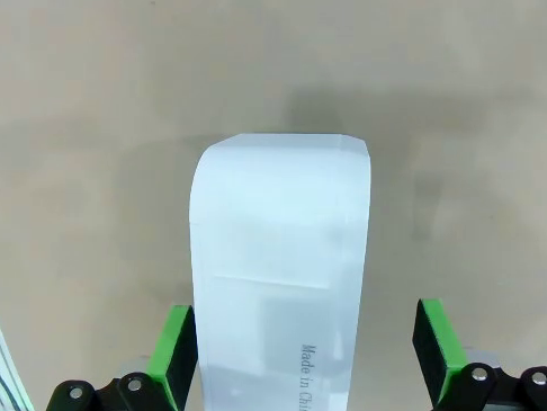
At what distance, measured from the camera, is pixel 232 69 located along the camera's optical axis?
164 mm

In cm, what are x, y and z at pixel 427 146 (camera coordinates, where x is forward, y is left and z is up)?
(15.8, -6.2, 2.4)

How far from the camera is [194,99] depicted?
0.558 feet

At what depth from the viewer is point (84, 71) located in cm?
17.5

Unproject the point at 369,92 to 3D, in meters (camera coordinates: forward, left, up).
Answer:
(0.157, -0.038, 0.045)

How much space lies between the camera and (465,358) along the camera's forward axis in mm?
100

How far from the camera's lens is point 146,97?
6.83 inches

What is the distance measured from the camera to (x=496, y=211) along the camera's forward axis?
0.159 m

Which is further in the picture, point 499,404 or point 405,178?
point 405,178

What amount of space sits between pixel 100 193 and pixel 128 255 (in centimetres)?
3.4

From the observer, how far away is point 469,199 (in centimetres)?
16.0

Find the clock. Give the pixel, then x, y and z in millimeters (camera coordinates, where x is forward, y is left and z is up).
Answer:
(278, 256), at (105, -1, -13)

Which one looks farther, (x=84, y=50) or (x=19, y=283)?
(x=19, y=283)

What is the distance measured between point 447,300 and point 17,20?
0.260m

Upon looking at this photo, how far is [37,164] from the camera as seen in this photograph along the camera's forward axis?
0.193 metres

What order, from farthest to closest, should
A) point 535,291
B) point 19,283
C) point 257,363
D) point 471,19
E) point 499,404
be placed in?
point 19,283 > point 535,291 > point 471,19 > point 257,363 > point 499,404

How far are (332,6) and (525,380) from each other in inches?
5.77

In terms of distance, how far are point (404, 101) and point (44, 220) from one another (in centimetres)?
19.0
